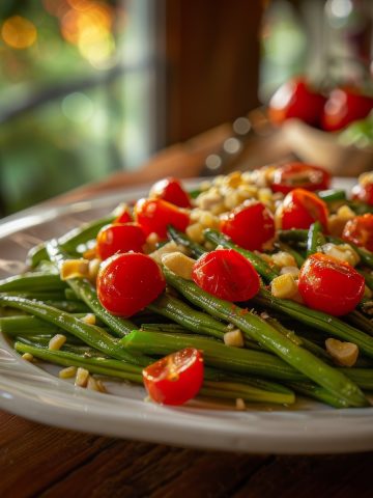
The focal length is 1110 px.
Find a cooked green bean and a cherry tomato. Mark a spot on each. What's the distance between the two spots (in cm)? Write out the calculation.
Cooked green bean: at (89, 295), depth ≈ 44.4 cm
Cherry tomato: at (128, 283), depth ≈ 41.9 cm
Difference across the image ≈ 1.8 cm
Depth difference = 44.4 − 41.9 = 2.5 cm
Total distance = √(difference across the image² + depth difference²) = √(1.8² + 2.5²) = 3.1 cm
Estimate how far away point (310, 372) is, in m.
0.389
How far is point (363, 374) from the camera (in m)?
0.398
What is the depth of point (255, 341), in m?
0.409
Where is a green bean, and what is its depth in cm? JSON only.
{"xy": [137, 376], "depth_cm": 40.2}
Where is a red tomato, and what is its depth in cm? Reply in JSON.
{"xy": [226, 275], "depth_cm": 41.4}
